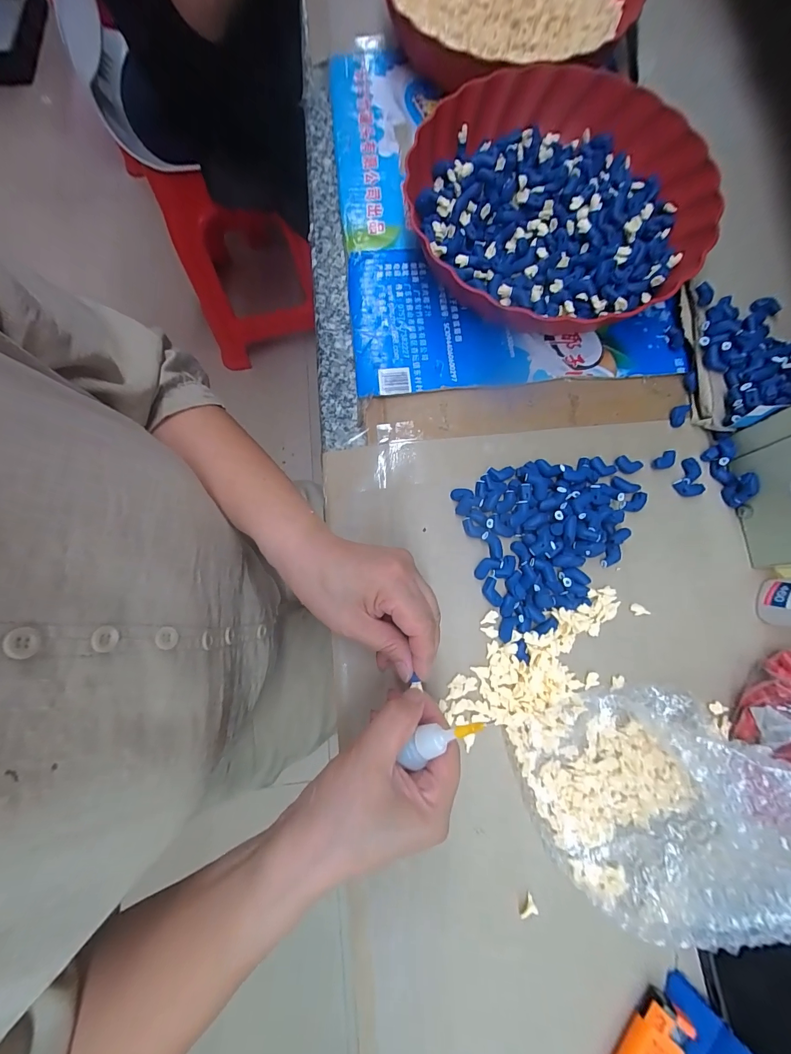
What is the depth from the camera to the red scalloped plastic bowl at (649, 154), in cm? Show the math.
Opposite edges: (403, 198), (723, 198)
Real size across the view ≈ 27.5 cm
Size in pixels = 723 − 403 = 320 px
Focal length ≈ 380 px
Depth = focal length × real size ÷ size in pixels = 380 × 27.5 ÷ 320 = 32.7 cm
